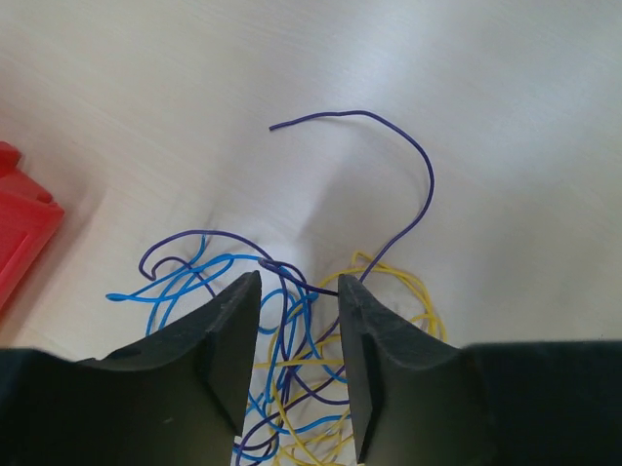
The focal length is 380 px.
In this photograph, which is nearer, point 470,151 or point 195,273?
point 470,151

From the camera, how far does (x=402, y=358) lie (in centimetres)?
6.9

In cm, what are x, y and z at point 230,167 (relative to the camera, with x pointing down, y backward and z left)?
(-3.5, -20.3, 4.2)

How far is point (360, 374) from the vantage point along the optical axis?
0.083m

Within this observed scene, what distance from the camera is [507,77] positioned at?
18.2 centimetres

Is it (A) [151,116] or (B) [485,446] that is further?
(A) [151,116]

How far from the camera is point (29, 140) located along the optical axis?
21.5 centimetres

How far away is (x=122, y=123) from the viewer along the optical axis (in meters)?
0.207

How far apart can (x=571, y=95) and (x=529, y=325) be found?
0.115 m

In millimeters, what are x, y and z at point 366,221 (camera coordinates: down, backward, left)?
(-6, -198, -29)

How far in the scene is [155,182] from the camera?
20.9 centimetres

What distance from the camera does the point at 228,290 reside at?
0.401 ft

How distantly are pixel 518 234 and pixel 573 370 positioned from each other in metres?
0.177

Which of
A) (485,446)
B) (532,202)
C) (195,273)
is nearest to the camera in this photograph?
(485,446)

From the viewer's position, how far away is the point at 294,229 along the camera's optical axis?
0.203 metres

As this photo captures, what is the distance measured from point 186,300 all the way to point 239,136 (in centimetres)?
9.6

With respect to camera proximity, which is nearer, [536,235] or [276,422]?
[536,235]

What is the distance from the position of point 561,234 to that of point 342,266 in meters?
0.111

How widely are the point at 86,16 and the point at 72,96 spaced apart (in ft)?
0.138

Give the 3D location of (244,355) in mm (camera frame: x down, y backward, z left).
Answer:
(37, -116, 20)

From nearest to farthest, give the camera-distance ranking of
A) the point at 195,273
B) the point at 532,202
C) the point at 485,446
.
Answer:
the point at 485,446 < the point at 532,202 < the point at 195,273

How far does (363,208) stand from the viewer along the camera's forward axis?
0.647 feet

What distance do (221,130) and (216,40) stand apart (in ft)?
0.148
